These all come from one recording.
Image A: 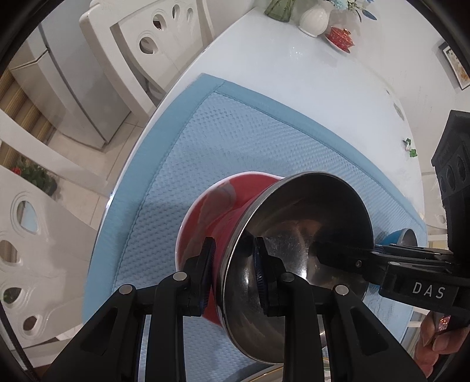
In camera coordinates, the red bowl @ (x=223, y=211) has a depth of 5.2 inches.
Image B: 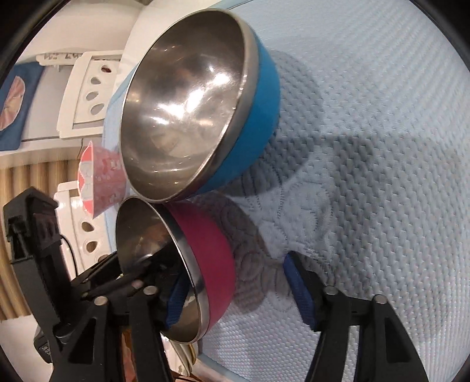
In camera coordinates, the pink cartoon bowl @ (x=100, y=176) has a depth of 8.2 inches.
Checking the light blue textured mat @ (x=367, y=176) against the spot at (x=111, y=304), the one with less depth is the spot at (x=111, y=304).
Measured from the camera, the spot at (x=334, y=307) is 2.4 inches away.
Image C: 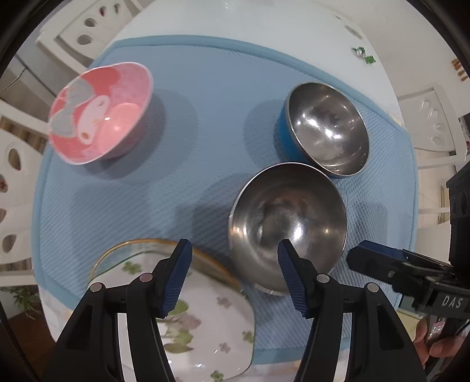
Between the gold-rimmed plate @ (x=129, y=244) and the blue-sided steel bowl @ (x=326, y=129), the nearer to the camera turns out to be the gold-rimmed plate.
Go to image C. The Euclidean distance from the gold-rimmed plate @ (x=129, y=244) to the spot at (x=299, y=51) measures 16.5 inches.
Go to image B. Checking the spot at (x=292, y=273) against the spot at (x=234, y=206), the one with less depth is the spot at (x=292, y=273).
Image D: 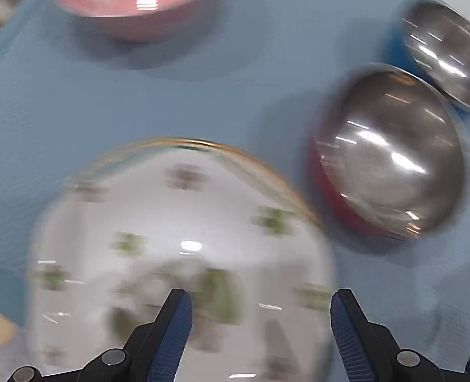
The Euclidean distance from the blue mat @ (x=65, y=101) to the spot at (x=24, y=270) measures 5.4 inches.
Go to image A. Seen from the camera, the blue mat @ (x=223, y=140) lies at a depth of 8.2 inches.
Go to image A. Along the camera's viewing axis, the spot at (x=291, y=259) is 6.0 inches out.
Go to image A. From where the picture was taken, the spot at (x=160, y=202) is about 7.1 inches away.
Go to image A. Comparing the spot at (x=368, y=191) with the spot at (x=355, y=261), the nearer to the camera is the spot at (x=355, y=261).
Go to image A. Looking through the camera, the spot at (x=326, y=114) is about 10.8 inches away.
